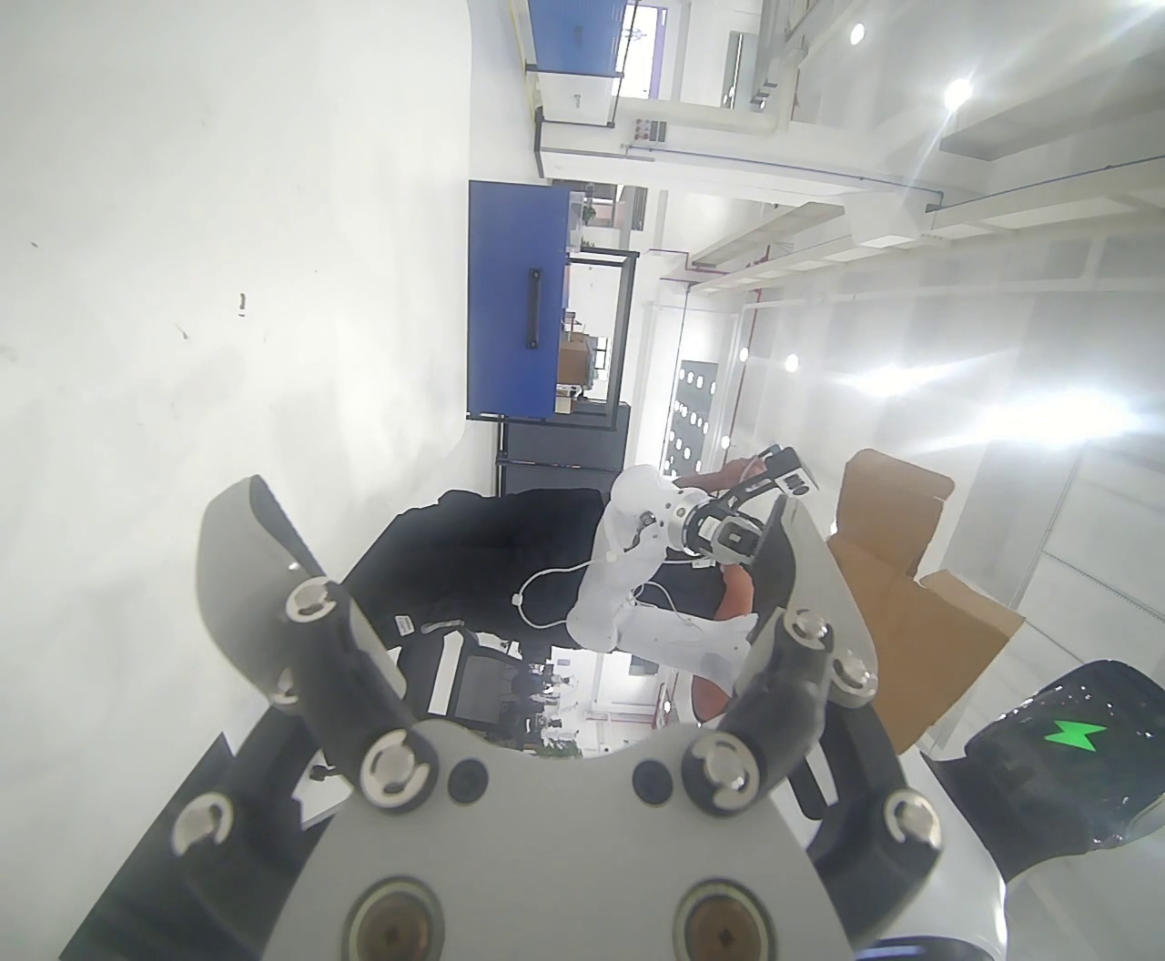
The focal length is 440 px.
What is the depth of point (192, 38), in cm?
16.1
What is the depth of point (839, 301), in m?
5.867
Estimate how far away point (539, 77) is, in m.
4.455
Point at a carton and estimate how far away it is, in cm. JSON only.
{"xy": [919, 601], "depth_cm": 33.8}
